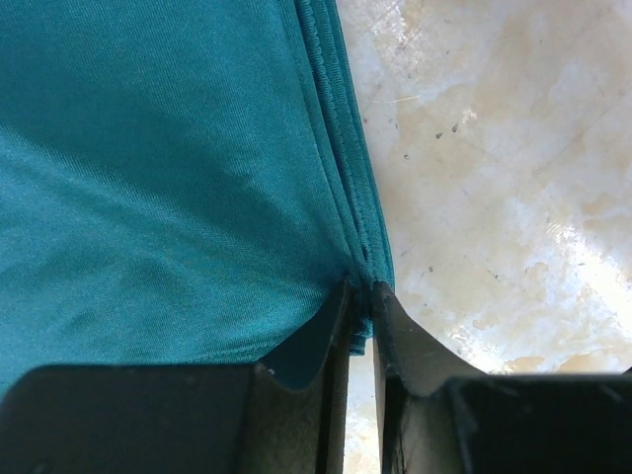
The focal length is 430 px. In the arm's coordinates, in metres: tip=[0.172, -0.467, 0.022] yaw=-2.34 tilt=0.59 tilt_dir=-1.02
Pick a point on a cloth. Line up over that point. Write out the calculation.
Cloth: pixel (159, 212)
Spot straight below the gripper: (362, 292)
Gap right in the picture ≈ -0.065 m
Gap up in the picture ≈ 0.031 m
Picture right, in the arm's axes = (cos(yaw), sin(yaw)) = (cos(-2.34), sin(-2.34)) = (-0.696, -0.718)
Picture up, in the arm's axes = (-sin(yaw), cos(yaw)) = (0.718, -0.696)
Move = gap right × picture right + gap up × picture up = -0.065 × (-0.696, -0.718) + 0.031 × (0.718, -0.696) = (0.067, 0.025) m
New position = tip + move = (0.172, -0.467) + (0.067, 0.025) = (0.239, -0.442) m
Distance to move = √(0.067² + 0.025²) = 0.072 m
Lined up before the move (within 0.02 m)? 0.072 ≥ 0.02, so no
